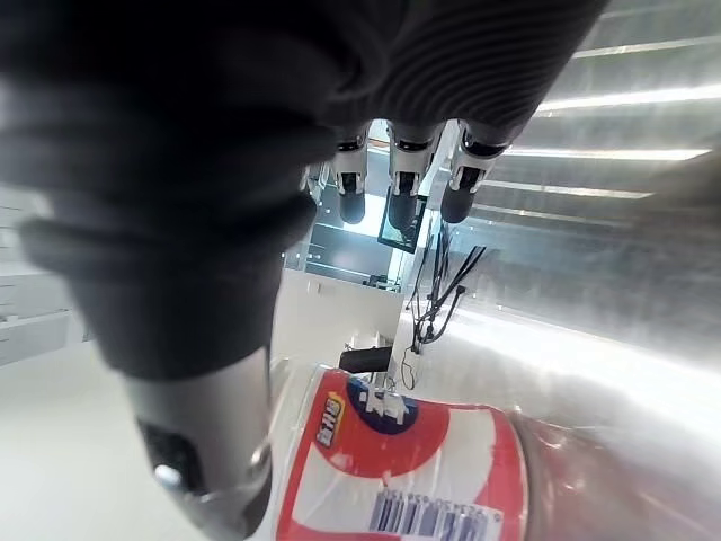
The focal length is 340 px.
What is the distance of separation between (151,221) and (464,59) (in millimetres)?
62

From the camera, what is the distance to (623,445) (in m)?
0.086

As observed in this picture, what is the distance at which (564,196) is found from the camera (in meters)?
0.136

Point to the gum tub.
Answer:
[417,467]

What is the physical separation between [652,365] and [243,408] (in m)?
0.096

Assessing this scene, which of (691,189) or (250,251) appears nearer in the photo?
(250,251)

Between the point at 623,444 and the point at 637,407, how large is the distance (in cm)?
1.0

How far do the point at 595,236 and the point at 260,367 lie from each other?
11.5 centimetres

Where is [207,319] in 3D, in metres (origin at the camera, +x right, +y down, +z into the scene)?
(-0.024, 0.006, 0.056)

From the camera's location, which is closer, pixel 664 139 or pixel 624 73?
pixel 664 139

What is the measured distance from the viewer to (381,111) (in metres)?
0.079

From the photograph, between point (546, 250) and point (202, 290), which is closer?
point (202, 290)

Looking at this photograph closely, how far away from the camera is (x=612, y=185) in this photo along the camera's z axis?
11.2 centimetres

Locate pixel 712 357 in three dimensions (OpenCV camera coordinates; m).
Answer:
(0.074, 0.015, 0.069)

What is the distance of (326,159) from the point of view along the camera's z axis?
0.204 feet

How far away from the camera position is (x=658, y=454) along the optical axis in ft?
0.249

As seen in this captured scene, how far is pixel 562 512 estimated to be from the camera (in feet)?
0.305

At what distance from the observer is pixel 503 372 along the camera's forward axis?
0.156m
